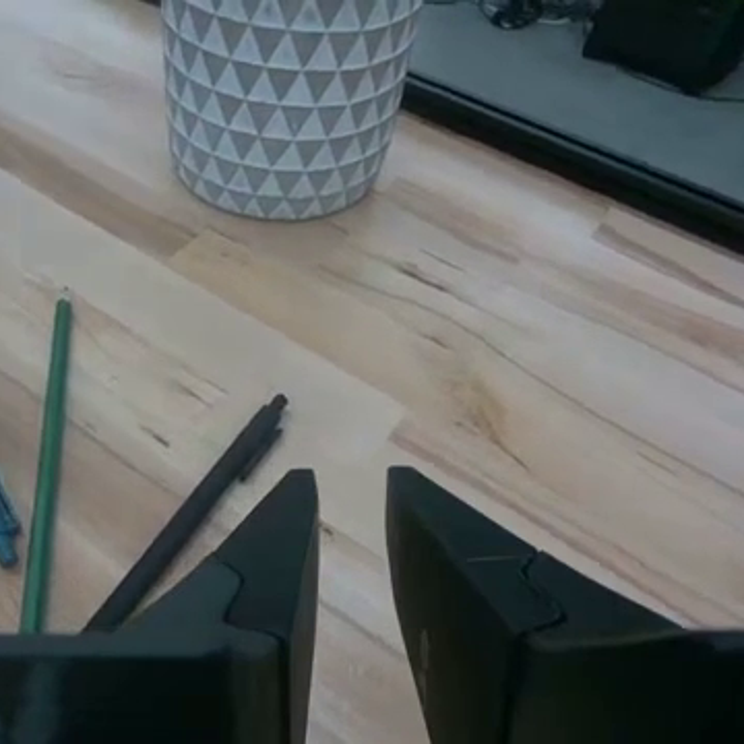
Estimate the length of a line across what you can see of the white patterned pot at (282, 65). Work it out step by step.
Real span: about 12.3 cm
Edges: (168, 109), (397, 109)
Span in the image = 397 - 168 = 229 px
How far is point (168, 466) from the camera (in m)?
0.28
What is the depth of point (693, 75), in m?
2.41
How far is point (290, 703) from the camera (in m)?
0.06
